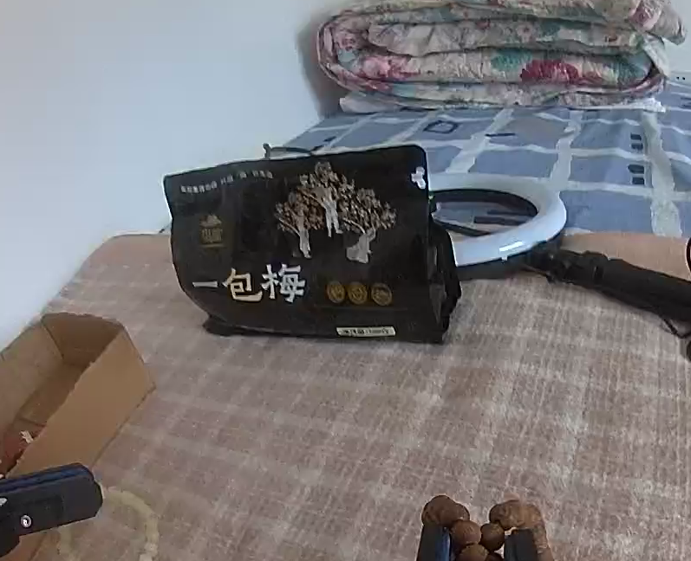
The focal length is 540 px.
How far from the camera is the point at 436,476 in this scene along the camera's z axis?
11.32 inches

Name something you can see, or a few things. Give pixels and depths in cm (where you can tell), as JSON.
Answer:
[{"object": "black snack bag", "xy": [308, 251], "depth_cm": 41.2}, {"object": "pale bead bracelet", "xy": [110, 550]}, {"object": "ring light", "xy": [521, 234]}, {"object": "blanket", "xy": [637, 493], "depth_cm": 23.8}]

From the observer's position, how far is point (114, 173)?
781mm

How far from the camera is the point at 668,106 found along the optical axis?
95.3 cm

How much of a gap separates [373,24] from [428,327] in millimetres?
889

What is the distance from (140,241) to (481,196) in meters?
0.471

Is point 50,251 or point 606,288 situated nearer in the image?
point 606,288

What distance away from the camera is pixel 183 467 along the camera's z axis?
0.349 m

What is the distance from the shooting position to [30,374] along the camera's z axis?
0.483 meters

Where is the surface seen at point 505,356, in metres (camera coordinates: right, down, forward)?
(0.113, 0.053, 0.361)

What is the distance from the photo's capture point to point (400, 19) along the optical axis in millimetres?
1031

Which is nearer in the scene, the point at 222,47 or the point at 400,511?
the point at 400,511

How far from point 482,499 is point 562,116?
0.864 metres

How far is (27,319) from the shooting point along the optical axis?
657 millimetres

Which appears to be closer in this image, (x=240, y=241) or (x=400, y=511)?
(x=400, y=511)

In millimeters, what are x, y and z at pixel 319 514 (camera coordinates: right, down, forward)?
(-19, 133, 286)

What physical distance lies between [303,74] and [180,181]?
835mm

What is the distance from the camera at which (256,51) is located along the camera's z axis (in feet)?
3.389
